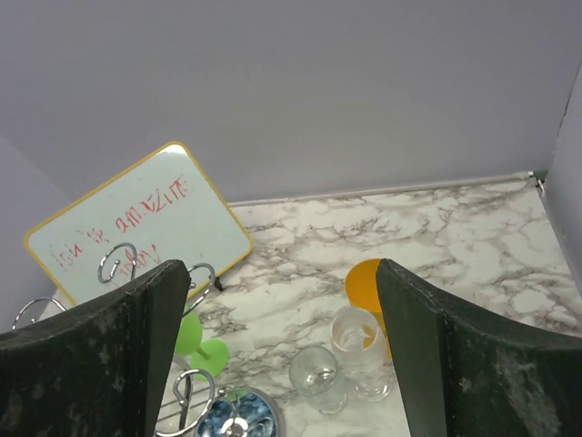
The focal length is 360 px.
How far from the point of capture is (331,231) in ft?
2.539

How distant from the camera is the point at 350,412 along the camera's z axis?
531mm

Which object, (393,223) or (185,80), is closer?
(185,80)

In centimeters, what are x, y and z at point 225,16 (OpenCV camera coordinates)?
(-11.3, -33.7, 58.3)

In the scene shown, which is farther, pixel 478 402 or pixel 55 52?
pixel 55 52

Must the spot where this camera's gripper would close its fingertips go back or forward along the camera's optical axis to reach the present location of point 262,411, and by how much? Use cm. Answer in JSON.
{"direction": "forward", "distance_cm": 39.7}

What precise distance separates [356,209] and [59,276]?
24.02 inches

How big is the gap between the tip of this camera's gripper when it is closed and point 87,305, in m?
0.074

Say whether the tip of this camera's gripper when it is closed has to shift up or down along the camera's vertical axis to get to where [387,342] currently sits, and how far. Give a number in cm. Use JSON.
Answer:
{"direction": "down", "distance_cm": 14.2}

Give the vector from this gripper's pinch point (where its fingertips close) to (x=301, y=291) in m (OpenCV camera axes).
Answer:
(0.021, 0.117, 0.544)

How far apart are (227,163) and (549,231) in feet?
2.175

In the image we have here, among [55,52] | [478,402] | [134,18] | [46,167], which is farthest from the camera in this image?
[46,167]

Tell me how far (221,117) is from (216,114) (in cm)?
1.1

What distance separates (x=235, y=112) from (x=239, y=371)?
1.620 feet

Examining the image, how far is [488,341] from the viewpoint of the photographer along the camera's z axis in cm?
6.3

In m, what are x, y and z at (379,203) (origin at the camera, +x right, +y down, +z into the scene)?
(0.190, -0.039, 0.789)

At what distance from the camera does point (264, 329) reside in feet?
2.172

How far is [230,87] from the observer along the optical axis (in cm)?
68.1

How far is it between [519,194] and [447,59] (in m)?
0.312

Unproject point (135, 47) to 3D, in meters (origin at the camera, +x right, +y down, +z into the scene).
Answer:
(-0.286, -0.314, 0.640)

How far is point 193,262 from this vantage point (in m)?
0.731

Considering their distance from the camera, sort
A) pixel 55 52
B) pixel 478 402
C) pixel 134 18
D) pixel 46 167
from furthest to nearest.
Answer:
1. pixel 46 167
2. pixel 55 52
3. pixel 134 18
4. pixel 478 402

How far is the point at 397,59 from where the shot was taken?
0.602 metres

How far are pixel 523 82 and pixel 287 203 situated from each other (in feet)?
1.720

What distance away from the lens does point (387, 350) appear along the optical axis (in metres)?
0.501

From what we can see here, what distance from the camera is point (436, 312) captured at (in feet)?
0.281

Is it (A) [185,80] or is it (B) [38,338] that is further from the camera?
(A) [185,80]
